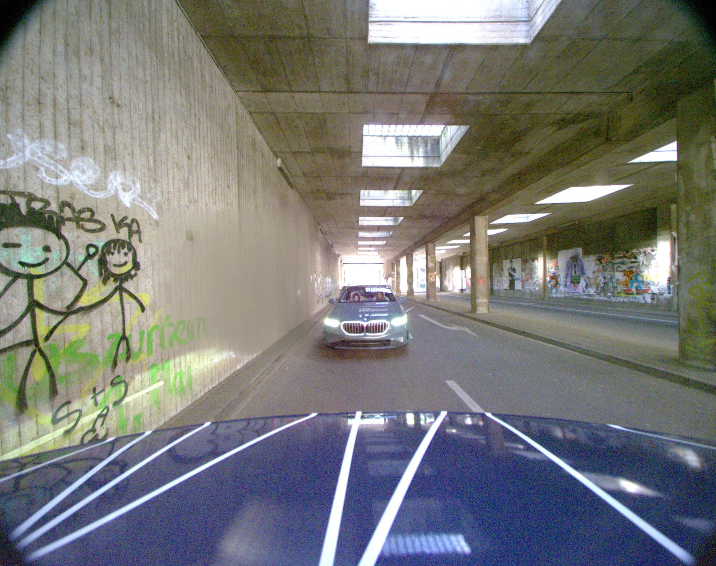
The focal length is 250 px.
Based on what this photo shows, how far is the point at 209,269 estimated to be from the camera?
3651 millimetres

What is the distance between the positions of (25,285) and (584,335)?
960 cm

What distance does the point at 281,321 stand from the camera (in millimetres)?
6991

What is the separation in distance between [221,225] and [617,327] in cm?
1157

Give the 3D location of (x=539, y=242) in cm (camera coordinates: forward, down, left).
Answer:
(1801, -310, -1292)

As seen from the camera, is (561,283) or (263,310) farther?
(561,283)

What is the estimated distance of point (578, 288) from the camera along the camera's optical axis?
50.0ft

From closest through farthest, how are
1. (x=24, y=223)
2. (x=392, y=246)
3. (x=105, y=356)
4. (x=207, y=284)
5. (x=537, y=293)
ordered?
1. (x=24, y=223)
2. (x=105, y=356)
3. (x=207, y=284)
4. (x=537, y=293)
5. (x=392, y=246)

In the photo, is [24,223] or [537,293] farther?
[537,293]

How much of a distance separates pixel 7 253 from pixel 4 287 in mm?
207

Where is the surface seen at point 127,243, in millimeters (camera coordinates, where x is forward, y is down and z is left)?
(2361, -398, 2181)

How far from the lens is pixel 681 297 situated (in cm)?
381

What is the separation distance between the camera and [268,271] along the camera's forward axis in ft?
19.9

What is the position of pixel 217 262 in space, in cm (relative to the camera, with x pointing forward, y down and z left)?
(387, -35, 219)

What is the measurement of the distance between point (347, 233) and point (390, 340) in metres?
12.6

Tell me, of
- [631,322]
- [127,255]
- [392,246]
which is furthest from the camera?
[392,246]

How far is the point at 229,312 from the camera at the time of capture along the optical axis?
4.17 meters

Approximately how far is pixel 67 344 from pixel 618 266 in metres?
18.9

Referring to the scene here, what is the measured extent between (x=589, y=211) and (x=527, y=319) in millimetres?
7259

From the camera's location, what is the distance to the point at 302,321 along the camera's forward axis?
32.0 ft

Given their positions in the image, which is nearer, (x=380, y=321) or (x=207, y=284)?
(x=207, y=284)

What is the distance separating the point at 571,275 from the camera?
15604 millimetres

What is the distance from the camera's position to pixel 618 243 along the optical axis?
12847mm
